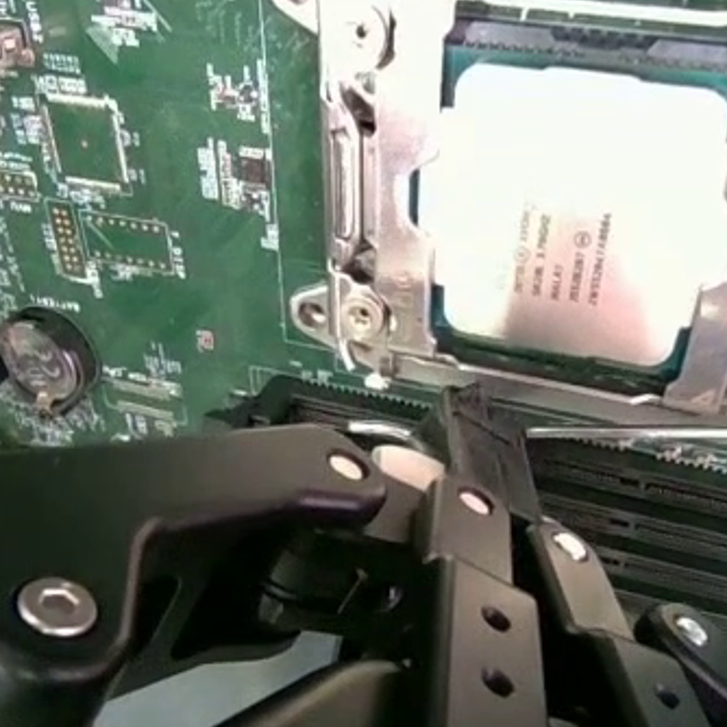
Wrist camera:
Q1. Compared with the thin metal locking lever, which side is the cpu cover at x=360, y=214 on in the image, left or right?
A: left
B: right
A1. A

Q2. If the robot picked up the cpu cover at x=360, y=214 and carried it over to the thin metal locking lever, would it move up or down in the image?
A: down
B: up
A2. A

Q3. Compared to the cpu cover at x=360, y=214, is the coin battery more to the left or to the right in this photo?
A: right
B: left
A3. B

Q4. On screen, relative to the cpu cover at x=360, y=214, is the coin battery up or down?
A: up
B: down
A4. B

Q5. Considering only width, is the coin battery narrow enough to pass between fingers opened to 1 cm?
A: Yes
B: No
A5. B

